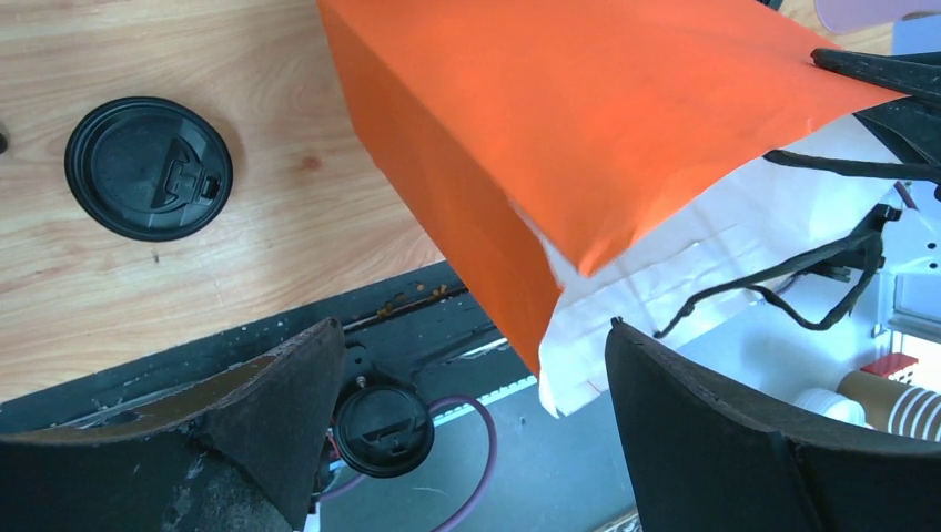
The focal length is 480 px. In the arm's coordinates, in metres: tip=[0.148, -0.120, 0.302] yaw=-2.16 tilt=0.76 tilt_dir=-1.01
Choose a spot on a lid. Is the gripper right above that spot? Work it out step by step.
Lid: pixel (148, 161)
Where the gripper would land: (351, 223)
Error right in the image ~ -0.136 m
Error up in the image ~ 0.051 m
Image right, in the arm's axes = (cos(yaw), sin(yaw)) = (cos(-2.16), sin(-2.16)) = (-0.556, -0.831)
Image up, in the arm's axes = (-sin(yaw), cos(yaw)) = (0.831, -0.556)
Move = error right * image right + error up * image up = -0.136 * (-0.556, -0.831) + 0.051 * (0.831, -0.556) = (0.118, 0.085) m
Goal = tip + move = (0.148, -0.120) + (0.118, 0.085) = (0.266, -0.035) m
Distance to move = sqrt(0.118**2 + 0.085**2) = 0.145 m
Lined up (within 0.02 m)? 0.145 >= 0.02, so no
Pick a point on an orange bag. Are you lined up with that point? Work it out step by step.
Orange bag: pixel (557, 115)
Where the gripper would land: (351, 223)
Error right in the image ~ 0.038 m
Error up in the image ~ 0.067 m
Image right, in the arm's axes = (cos(yaw), sin(yaw)) = (cos(-2.16), sin(-2.16)) = (-0.556, -0.831)
Image up, in the arm's axes = (-sin(yaw), cos(yaw)) = (0.831, -0.556)
Move = error right * image right + error up * image up = 0.038 * (-0.556, -0.831) + 0.067 * (0.831, -0.556) = (0.035, -0.069) m
Goal = tip + move = (0.148, -0.120) + (0.035, -0.069) = (0.183, -0.189) m
Distance to move = sqrt(0.035**2 + (-0.069)**2) = 0.077 m
Lined up (within 0.02 m)? 0.077 >= 0.02, so no
